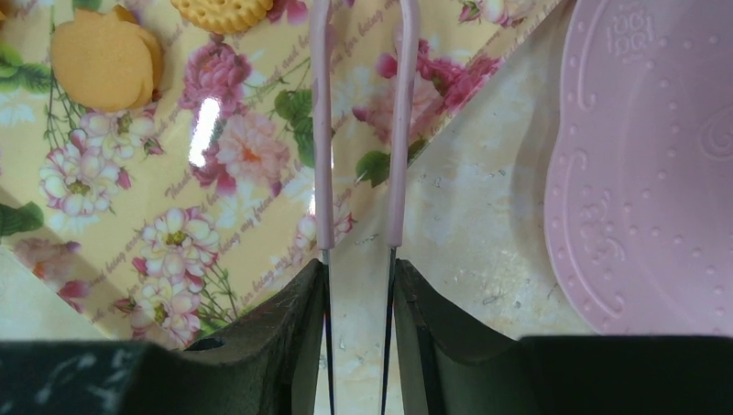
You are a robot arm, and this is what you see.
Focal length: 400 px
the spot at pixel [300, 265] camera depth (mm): 176
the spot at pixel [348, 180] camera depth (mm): 173
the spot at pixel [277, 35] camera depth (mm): 167
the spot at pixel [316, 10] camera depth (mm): 158
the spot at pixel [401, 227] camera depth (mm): 156
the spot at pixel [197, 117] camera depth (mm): 174
